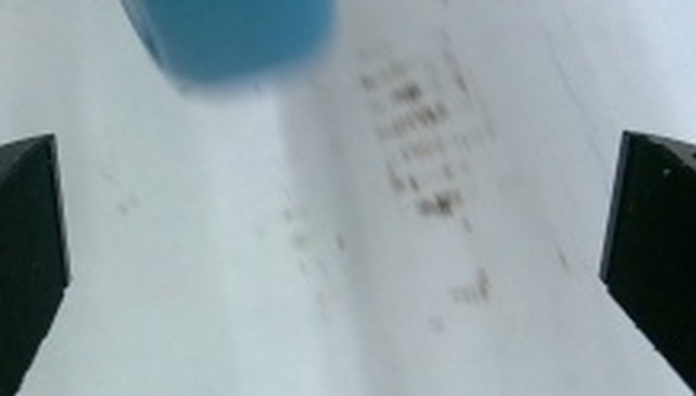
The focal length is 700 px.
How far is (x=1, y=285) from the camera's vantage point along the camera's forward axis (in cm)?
7.9

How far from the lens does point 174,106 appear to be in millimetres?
273

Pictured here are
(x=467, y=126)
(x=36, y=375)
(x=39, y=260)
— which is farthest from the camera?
(x=467, y=126)

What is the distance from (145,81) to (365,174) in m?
0.10

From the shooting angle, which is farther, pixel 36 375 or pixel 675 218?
pixel 36 375

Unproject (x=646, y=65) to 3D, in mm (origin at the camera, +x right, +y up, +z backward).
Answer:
(116, 53, -284)

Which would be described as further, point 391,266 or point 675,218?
point 391,266

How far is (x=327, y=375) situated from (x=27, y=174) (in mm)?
181

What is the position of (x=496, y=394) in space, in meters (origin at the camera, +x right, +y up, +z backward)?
(0.049, -0.066, -0.253)

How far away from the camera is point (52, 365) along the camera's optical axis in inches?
9.78

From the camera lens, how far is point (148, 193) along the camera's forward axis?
0.867 feet

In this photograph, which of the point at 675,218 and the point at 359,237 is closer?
the point at 675,218

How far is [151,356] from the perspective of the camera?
25.1cm

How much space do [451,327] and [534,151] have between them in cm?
7.4

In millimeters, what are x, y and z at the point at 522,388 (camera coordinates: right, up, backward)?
(58, -64, -254)

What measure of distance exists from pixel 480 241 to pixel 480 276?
1.3cm

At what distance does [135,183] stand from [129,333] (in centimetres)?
5.7

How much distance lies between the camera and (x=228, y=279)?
0.26 m

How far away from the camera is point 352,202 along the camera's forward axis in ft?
0.87

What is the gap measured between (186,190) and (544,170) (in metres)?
0.14

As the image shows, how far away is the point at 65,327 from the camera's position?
0.826 ft

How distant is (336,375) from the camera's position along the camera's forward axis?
25.2cm

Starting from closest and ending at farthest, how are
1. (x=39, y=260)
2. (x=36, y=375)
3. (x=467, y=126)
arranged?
1. (x=39, y=260)
2. (x=36, y=375)
3. (x=467, y=126)
